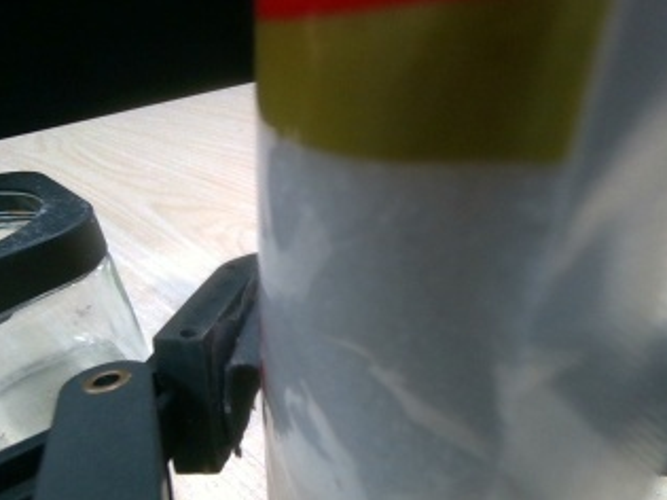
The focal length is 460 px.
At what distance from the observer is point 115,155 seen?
0.441 m

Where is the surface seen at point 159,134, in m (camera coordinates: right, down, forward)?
(-0.175, -0.118, 0.487)

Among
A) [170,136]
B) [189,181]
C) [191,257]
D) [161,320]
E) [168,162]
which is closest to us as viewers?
[161,320]

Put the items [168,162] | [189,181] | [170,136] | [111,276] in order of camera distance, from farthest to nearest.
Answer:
[170,136]
[168,162]
[189,181]
[111,276]

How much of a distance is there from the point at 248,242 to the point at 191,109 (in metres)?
0.341

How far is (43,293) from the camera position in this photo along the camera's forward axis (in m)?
0.134

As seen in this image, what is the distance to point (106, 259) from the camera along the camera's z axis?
0.152m

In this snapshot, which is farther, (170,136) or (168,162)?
(170,136)

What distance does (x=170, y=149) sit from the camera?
17.60 inches

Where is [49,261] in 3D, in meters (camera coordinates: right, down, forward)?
(-0.077, 0.003, 0.133)

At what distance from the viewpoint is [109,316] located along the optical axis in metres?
0.155

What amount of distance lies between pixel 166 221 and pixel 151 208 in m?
0.028

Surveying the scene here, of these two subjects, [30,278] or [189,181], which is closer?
[30,278]

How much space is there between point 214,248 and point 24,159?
0.918ft

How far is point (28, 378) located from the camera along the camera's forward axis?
0.147m

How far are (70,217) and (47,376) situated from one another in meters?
0.051

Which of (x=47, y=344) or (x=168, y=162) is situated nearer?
(x=47, y=344)

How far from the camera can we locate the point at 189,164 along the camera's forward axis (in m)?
0.412

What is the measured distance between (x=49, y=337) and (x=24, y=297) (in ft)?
0.059

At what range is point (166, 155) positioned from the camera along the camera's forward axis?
1.420 ft

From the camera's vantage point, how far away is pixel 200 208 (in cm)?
33.6

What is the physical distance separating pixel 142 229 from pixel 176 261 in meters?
0.056

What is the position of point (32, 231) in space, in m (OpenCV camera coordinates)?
(-0.083, -0.005, 0.135)
